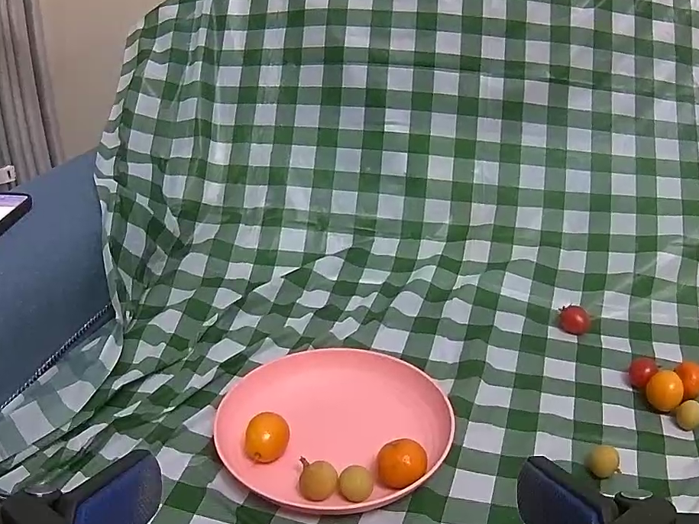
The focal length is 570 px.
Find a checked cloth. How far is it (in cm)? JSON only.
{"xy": [399, 149], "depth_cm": 73.3}
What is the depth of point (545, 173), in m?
0.696
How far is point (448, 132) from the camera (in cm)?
71.9
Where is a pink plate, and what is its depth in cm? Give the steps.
Pixel: (344, 400)
Edges: (213, 431), (454, 431)
Apparent size = 454 - 213 = 241 px
Actual size ≈ 19.8 cm
Distance = focal length × actual size / apparent size = 570 × 19.8 / 241 = 46.8 cm
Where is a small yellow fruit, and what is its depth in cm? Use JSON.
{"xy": [603, 459], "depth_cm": 41.6}
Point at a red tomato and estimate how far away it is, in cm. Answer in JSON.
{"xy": [641, 369], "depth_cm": 50.9}
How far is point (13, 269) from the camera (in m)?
0.481
